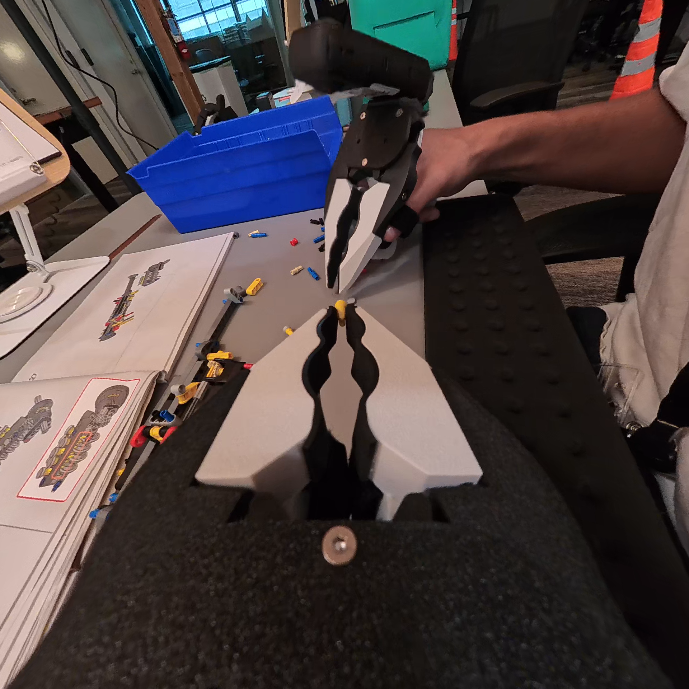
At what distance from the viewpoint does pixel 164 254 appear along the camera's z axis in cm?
44.1

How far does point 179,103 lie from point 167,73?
38.0 cm

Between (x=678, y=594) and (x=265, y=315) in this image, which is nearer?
(x=678, y=594)

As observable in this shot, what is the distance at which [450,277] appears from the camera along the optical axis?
0.834 feet

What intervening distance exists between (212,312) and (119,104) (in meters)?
5.752

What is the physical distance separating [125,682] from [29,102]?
16.998ft

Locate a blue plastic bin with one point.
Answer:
(242, 171)

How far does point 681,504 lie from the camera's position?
163 mm

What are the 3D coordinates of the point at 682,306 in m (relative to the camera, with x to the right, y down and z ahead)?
(0.233, -0.026, 0.199)

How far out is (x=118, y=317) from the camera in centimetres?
34.8

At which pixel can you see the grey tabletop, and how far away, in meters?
(275,317), 0.298 meters

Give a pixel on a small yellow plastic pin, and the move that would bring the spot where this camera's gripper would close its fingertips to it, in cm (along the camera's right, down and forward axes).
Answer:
[340, 309], offset (-0.2, -0.3, -1.3)

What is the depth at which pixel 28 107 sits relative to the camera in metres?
3.051

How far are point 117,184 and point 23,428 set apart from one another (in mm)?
4840

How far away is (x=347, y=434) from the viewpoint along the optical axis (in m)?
0.200

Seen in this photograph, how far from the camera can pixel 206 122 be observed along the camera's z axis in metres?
0.673

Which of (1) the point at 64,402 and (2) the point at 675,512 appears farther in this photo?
(1) the point at 64,402

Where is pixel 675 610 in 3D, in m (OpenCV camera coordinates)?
(0.123, 0.099, 0.107)

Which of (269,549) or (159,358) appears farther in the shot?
(159,358)

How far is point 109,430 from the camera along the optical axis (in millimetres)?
231
